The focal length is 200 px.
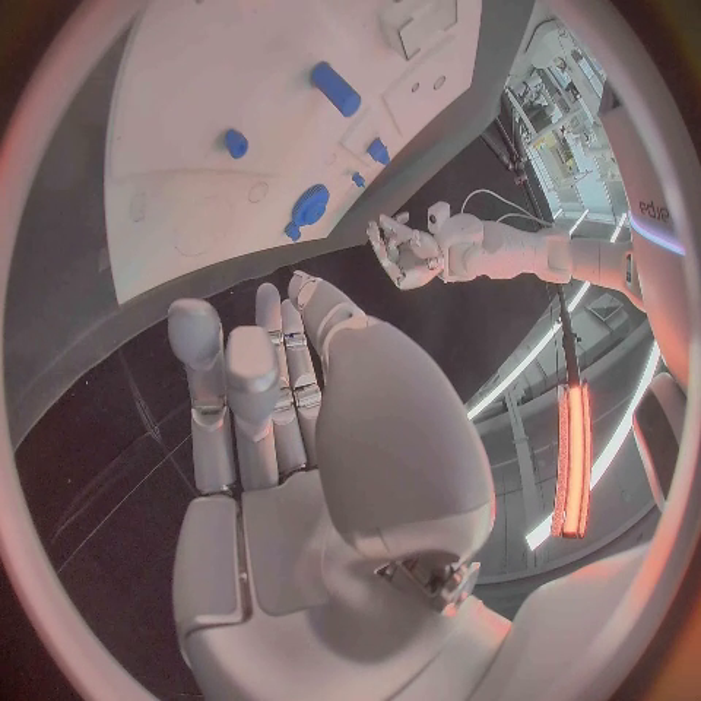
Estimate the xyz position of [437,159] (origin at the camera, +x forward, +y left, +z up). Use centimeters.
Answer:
(43.9, -27.5, 44.8)

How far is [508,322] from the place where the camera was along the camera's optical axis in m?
0.82

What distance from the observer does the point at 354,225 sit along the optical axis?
50.3cm

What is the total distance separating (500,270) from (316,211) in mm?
344

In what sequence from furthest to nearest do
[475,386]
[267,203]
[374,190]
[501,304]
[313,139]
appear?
[475,386] → [501,304] → [374,190] → [267,203] → [313,139]

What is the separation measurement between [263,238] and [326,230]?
18.1cm

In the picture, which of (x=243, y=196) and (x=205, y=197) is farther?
(x=243, y=196)

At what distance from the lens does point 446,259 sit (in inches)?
12.38

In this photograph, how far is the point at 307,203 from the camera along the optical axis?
9.36 inches

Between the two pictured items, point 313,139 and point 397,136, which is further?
point 397,136

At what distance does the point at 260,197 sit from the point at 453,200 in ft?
2.24

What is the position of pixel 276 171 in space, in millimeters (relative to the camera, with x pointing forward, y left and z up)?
(166, 70, 148)

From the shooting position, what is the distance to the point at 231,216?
0.17 meters

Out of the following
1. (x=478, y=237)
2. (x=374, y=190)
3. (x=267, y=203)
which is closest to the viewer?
(x=267, y=203)

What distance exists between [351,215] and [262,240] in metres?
0.25

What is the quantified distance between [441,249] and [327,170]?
21.8 centimetres

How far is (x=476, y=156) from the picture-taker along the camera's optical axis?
47.5 centimetres

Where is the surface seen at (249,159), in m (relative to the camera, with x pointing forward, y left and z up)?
(0.129, 0.082, 0.132)

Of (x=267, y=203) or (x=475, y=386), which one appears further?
(x=475, y=386)

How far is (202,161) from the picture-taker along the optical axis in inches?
3.82

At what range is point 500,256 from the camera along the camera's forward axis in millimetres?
280

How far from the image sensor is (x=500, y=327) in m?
0.84

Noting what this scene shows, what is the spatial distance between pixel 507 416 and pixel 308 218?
3.25 meters
